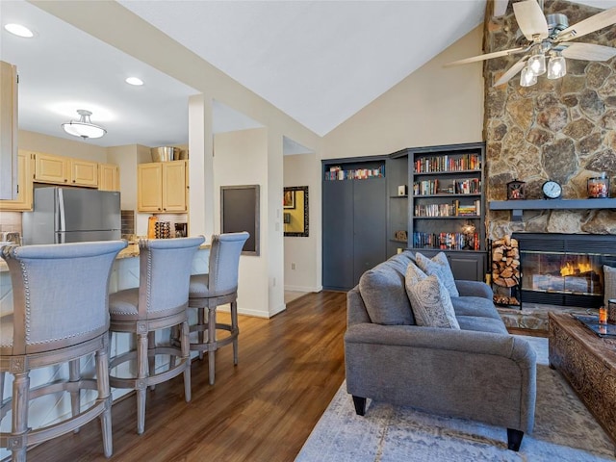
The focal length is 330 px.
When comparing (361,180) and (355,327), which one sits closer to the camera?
(355,327)

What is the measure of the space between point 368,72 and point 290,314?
11.5 feet

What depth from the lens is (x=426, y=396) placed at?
6.13 ft

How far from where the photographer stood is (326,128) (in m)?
5.61

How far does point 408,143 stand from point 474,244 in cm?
183

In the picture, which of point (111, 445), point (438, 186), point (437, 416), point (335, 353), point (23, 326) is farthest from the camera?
point (438, 186)

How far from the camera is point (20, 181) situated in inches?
165

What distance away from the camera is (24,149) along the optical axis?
4461 mm

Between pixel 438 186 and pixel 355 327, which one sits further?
pixel 438 186

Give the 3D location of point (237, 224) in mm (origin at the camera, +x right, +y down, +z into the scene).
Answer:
(-949, -84, 4457)

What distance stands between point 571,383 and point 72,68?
444 centimetres

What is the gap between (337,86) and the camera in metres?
4.61

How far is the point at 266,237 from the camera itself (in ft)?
14.0

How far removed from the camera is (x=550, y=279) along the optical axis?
14.1 feet

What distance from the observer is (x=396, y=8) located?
366cm

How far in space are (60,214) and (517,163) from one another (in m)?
5.90

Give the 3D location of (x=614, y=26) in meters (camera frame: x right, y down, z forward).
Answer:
(3.68, -2.46, 3.99)

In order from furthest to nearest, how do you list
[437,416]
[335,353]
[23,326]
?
[335,353], [437,416], [23,326]

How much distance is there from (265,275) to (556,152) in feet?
13.3

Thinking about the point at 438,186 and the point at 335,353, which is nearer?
the point at 335,353

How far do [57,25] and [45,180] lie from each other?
315 cm

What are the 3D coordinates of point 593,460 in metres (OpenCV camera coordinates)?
(1.46, 1.17, 1.70)

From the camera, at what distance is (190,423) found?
6.74 ft
